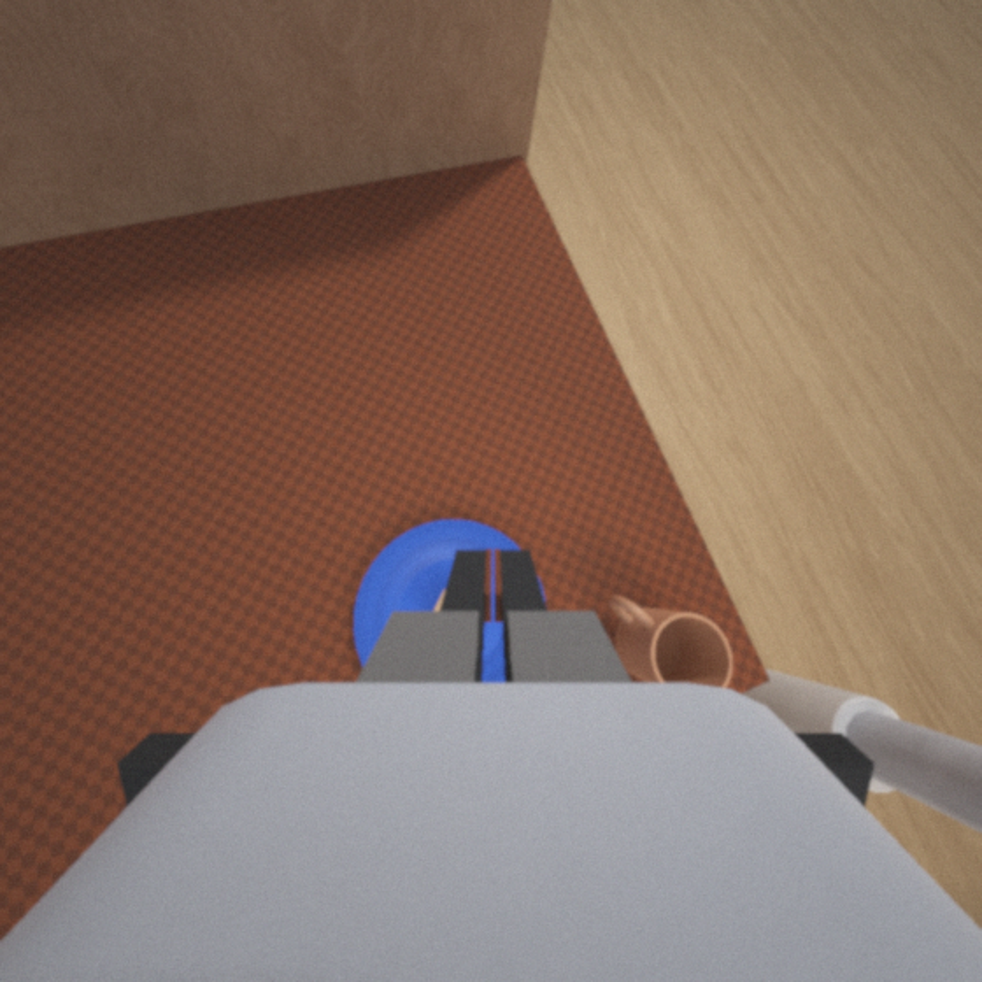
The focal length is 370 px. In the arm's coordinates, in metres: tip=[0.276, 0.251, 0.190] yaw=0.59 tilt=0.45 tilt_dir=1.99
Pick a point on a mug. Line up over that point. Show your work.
Mug: at (676, 646)
Going straight down, the gripper lands at: (472, 576)
Error right in the picture: about 0.227 m
Error up in the picture: about -0.076 m
Picture right, in the arm's axes = (cos(yaw), sin(yaw)) = (cos(0.59), sin(0.59)) = (0.831, 0.556)
Picture up, in the arm's axes = (-sin(yaw), cos(yaw)) = (-0.556, 0.831)
Move = error right * picture right + error up * picture up = 0.227 * (0.831, 0.556) + (-0.076) * (-0.556, 0.831) = (0.231, 0.063) m
Goal = tip + move = (0.276, 0.251) + (0.231, 0.063) = (0.507, 0.314) m
Distance to move = sqrt(0.231^2 + 0.063^2) = 0.239 m
Lined up already (within 0.02 m)? 0.239 >= 0.02, so no
